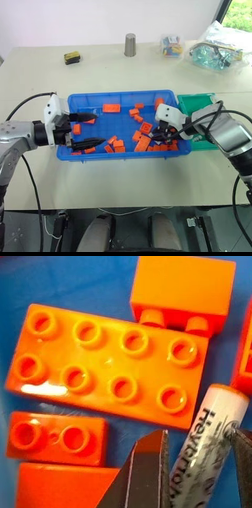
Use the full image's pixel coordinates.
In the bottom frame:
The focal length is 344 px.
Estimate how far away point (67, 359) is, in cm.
11.1
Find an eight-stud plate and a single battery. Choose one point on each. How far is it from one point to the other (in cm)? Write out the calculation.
Eight-stud plate: pixel (108, 365), depth ≈ 11.1 cm
Single battery: pixel (206, 462), depth ≈ 10.4 cm
Gap across the image ≈ 4.3 cm
Depth gap = 11.1 - 10.4 = 0.7 cm
Straight-line distance = √(gap across the image² + depth gap²) = √(4.3² + 0.7²) = 4.4 cm
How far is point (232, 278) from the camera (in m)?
0.111
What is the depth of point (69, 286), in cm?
13.0
